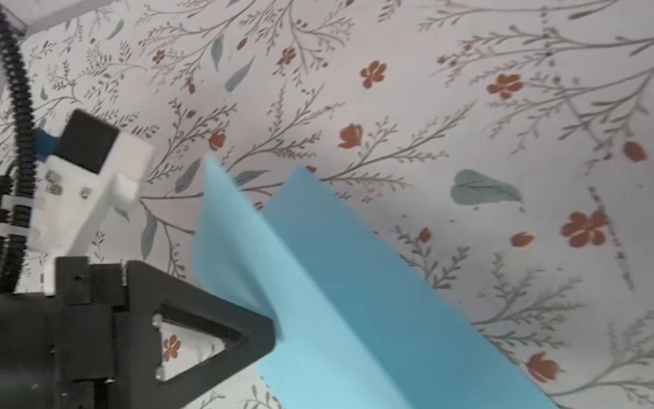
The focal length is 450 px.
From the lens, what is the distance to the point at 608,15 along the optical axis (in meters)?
0.27

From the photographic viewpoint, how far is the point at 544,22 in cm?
28.0

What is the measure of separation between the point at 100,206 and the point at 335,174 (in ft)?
0.47

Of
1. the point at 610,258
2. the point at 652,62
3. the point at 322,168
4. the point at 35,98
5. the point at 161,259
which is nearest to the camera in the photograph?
the point at 610,258

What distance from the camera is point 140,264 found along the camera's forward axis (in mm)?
176

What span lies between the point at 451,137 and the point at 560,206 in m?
0.06

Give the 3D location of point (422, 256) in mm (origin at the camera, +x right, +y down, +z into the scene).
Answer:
(46, 27, 253)

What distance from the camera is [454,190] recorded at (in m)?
0.26

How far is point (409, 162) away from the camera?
0.907ft

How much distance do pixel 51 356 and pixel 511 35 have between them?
274 mm

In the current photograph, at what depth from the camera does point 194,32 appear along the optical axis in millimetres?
399

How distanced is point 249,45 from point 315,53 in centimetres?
6.4

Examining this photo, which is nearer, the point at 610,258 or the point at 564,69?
the point at 610,258

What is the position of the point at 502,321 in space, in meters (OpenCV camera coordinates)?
(0.077, 0.052, 0.229)

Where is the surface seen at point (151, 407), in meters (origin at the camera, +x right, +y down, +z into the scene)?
(-0.069, 0.075, 0.160)

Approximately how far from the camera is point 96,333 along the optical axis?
148mm

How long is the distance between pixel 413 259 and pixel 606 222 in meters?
0.08

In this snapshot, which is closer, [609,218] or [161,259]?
[609,218]

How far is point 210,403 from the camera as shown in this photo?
0.26m

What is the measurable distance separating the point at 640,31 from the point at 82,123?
0.26 metres

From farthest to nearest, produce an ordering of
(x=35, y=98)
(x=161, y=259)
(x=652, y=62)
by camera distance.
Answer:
1. (x=35, y=98)
2. (x=161, y=259)
3. (x=652, y=62)

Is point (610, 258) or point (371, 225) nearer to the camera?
point (610, 258)

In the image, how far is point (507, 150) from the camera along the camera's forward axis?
0.852 feet
